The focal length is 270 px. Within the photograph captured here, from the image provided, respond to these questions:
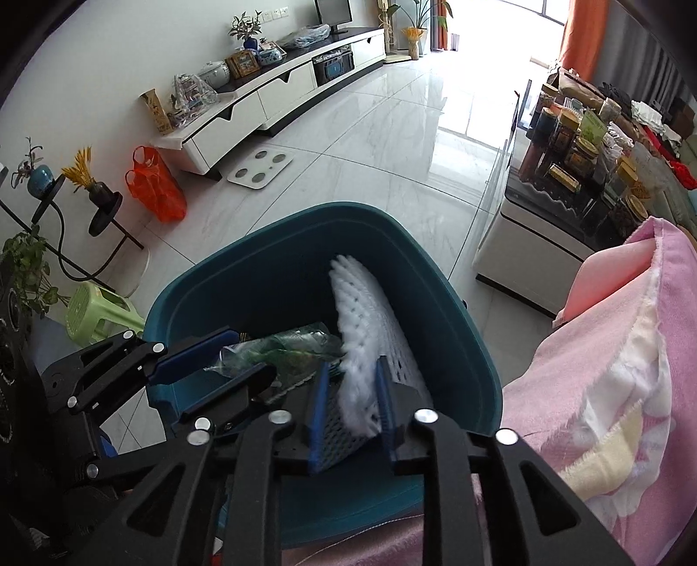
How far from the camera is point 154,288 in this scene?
3.220 feet

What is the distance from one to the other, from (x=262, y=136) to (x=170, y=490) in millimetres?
1752

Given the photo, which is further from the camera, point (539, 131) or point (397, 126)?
point (397, 126)

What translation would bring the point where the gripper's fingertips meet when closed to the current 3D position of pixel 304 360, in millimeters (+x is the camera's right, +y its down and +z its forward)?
(-25, -6, 6)

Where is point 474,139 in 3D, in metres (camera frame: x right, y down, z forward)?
(0.711, -0.940, 1.211)

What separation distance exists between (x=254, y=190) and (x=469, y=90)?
1880 mm

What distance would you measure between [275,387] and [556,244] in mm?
673

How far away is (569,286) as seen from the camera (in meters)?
0.563

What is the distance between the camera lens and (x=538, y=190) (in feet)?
1.643

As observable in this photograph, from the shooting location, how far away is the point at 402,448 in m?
0.069

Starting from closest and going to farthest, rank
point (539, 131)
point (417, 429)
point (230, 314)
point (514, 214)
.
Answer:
1. point (417, 429)
2. point (230, 314)
3. point (514, 214)
4. point (539, 131)

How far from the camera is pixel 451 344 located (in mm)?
154

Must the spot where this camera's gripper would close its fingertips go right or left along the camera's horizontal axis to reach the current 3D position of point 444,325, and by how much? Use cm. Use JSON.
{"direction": "right", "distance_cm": 5.7}

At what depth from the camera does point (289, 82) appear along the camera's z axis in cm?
116.1

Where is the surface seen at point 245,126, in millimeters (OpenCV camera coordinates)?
(-567, -956, 1136)

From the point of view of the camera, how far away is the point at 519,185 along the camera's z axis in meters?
0.508

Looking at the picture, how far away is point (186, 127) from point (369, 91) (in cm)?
131.6

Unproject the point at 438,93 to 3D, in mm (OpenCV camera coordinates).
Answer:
(655, -1560, 1466)

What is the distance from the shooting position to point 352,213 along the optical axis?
0.175 metres

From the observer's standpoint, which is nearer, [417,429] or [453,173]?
[417,429]

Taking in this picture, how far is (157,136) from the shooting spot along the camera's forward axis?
915 millimetres

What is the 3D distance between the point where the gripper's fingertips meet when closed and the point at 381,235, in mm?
96

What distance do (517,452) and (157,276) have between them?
53.37 inches

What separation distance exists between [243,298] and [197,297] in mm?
39

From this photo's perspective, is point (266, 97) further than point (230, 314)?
Yes

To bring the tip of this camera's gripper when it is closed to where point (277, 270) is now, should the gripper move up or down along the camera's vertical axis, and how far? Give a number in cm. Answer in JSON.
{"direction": "up", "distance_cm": 6.1}

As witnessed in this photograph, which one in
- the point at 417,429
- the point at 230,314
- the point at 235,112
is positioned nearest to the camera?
the point at 417,429
